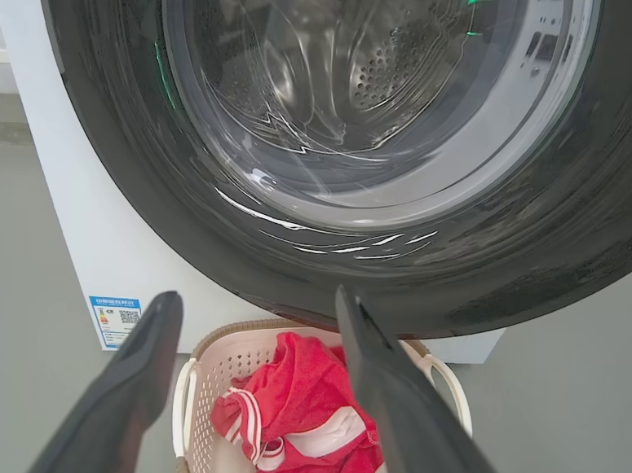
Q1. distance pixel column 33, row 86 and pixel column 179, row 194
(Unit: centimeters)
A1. 15.8 cm.

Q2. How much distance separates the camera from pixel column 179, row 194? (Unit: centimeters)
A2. 37.2 cm.

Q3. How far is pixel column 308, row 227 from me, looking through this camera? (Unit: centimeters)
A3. 40.6 cm.

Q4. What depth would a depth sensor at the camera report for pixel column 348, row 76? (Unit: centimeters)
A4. 38.0 cm.

